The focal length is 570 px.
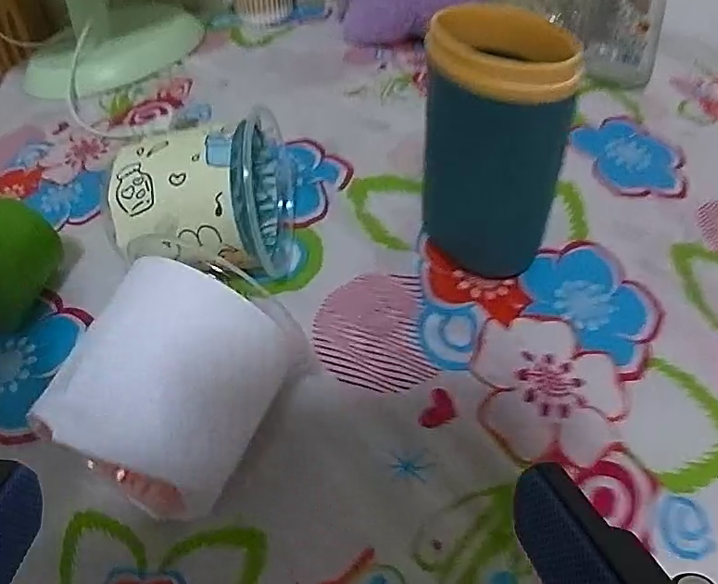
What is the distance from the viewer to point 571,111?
0.659ft

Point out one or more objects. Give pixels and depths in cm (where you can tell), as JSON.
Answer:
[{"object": "white cup", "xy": [178, 386], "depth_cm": 15.7}, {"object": "pale yellow glass cup", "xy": [178, 209]}]

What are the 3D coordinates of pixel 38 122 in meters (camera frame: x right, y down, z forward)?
(-0.250, -0.138, 0.388)

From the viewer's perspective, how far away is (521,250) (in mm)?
249

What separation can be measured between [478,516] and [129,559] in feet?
0.41

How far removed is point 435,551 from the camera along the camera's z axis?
0.18m

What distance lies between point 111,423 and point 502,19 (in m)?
0.21

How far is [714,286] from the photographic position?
0.26 meters

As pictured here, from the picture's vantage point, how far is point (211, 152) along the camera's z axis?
22.1 cm

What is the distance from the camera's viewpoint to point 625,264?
0.27 metres

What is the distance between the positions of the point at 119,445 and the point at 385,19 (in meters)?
0.38

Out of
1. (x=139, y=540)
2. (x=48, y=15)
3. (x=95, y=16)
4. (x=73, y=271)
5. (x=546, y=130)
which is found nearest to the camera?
(x=139, y=540)

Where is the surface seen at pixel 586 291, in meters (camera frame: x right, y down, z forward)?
(0.108, -0.001, 0.255)

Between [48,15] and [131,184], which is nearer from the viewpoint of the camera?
[131,184]

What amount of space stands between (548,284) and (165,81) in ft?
1.09

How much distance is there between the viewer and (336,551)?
17.8cm

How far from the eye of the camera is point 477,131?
0.21 metres

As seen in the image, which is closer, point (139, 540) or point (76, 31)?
point (139, 540)
